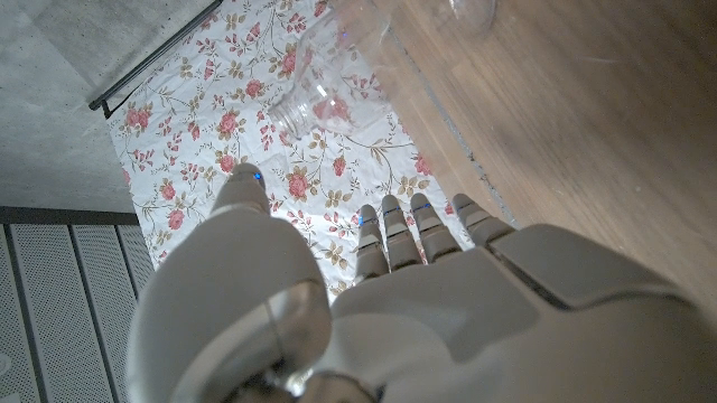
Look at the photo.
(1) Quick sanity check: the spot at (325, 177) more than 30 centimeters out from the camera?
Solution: yes
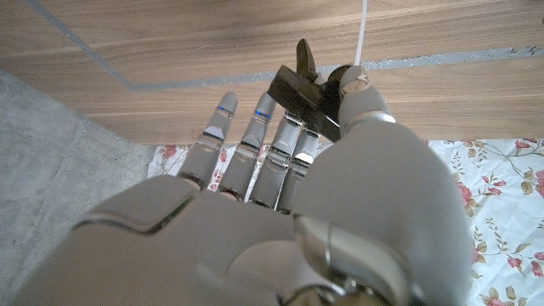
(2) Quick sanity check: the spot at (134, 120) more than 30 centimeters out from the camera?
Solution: yes
